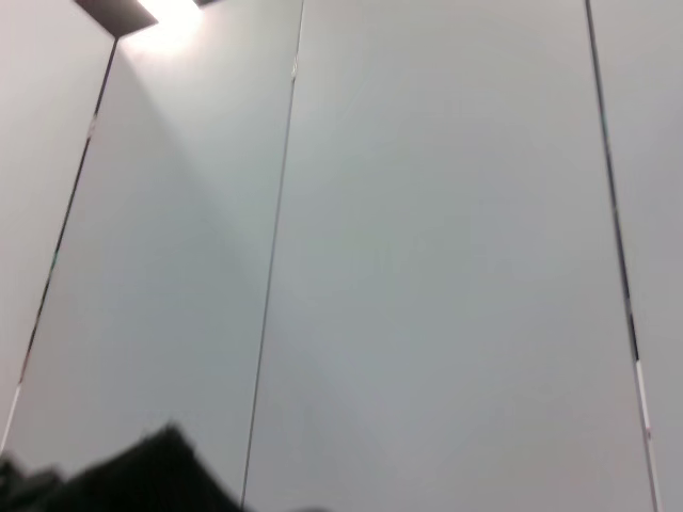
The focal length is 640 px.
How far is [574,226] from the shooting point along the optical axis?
1.901 ft

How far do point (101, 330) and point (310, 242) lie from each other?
0.325 meters

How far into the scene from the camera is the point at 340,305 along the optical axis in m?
0.672

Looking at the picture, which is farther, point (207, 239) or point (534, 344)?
point (207, 239)

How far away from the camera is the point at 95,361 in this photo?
32.98 inches

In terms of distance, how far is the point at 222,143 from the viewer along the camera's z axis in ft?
2.803

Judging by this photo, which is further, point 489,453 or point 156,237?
point 156,237

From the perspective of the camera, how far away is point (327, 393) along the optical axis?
64.4 cm

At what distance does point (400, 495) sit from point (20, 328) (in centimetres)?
62.3

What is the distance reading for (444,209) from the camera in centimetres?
65.3

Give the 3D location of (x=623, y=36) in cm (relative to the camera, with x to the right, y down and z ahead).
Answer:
(26.0, -20.9, 61.7)

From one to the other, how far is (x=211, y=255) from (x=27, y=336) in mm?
337

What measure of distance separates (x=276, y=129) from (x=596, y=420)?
0.505 metres

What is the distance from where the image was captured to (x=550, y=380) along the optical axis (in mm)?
543

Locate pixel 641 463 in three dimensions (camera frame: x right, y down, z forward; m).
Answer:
(0.219, 0.154, 0.488)

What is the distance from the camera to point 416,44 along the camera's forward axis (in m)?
0.748

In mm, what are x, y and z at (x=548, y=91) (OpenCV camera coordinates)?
(196, -164, 640)

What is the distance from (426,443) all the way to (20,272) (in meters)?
0.649

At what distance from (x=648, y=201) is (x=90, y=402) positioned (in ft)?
2.226

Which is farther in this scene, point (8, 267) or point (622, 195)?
point (8, 267)

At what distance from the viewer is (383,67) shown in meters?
0.760
